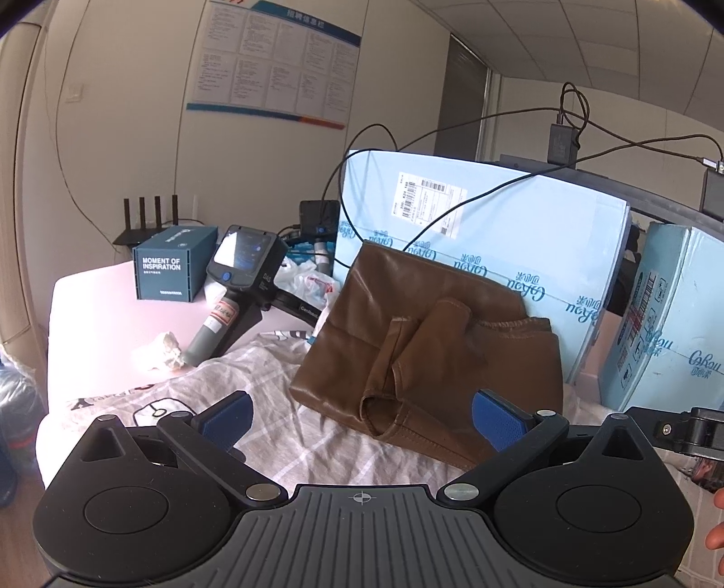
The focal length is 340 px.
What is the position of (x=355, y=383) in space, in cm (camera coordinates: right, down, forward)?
(-0.8, 6.8, 31.3)

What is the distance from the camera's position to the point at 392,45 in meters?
2.15

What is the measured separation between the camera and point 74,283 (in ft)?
1.75

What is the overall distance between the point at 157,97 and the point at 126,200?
0.57 metres

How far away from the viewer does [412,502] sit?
5.7 centimetres

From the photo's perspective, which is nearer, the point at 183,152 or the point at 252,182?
the point at 183,152

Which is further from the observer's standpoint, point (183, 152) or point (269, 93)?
point (269, 93)

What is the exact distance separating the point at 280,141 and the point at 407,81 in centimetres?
140.3

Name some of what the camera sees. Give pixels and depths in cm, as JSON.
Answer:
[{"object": "striped patterned sheet", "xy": [290, 434], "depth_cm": 29.5}, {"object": "handheld scanner", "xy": [235, 290], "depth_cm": 38.6}, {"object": "folded brown leather garment", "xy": [430, 344], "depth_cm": 32.0}]

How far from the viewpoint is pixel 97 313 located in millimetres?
452

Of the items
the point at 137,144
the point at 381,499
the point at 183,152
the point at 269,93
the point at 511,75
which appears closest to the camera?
the point at 381,499

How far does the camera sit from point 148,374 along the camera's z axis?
0.35 meters

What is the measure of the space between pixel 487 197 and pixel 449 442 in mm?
326

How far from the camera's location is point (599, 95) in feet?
8.51

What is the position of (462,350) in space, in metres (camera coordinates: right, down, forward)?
(0.097, 0.039, 0.324)

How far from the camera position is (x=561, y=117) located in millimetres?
388

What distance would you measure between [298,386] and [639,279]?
0.50 meters

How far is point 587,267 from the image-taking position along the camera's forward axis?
0.34 m
